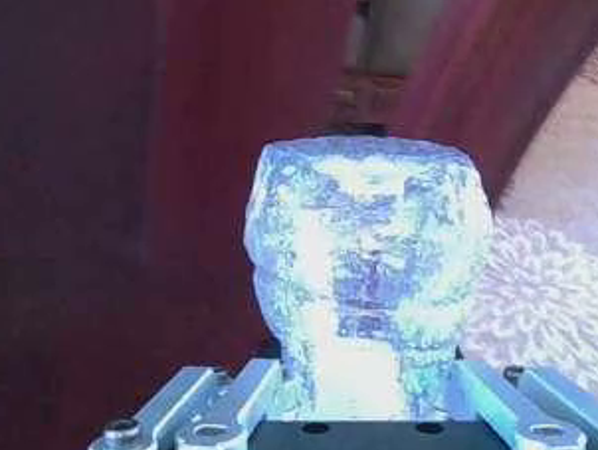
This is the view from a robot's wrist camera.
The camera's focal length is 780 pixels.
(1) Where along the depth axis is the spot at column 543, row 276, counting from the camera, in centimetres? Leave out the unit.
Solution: 108.8
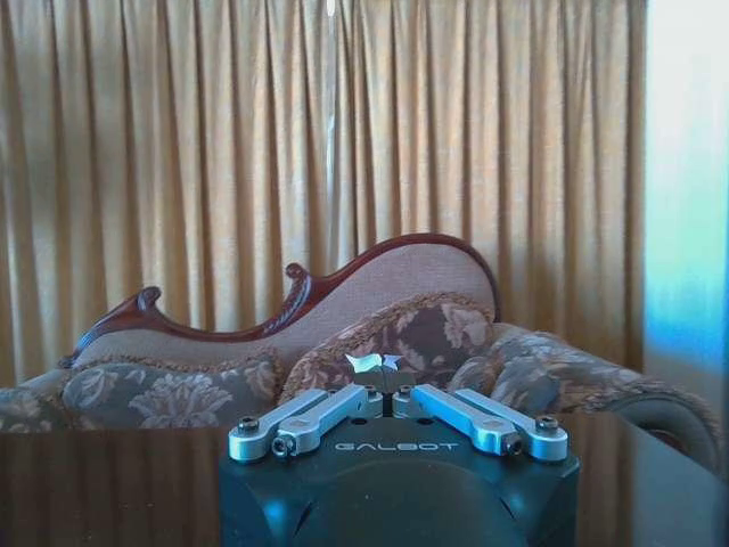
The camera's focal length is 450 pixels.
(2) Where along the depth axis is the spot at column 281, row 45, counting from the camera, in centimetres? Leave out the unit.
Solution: 219.8
